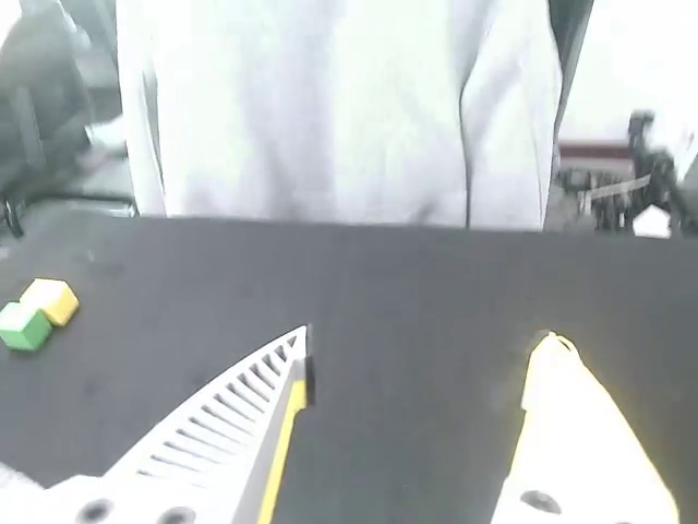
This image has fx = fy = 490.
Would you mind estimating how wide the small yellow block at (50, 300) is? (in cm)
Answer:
About 3.7cm.
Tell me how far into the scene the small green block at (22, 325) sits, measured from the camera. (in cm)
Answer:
About 47.0cm.
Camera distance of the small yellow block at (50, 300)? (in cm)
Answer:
About 49.5cm.
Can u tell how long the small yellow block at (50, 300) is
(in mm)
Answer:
About 52mm.
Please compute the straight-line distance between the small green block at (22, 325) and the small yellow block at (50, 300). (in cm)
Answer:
About 3.5cm.
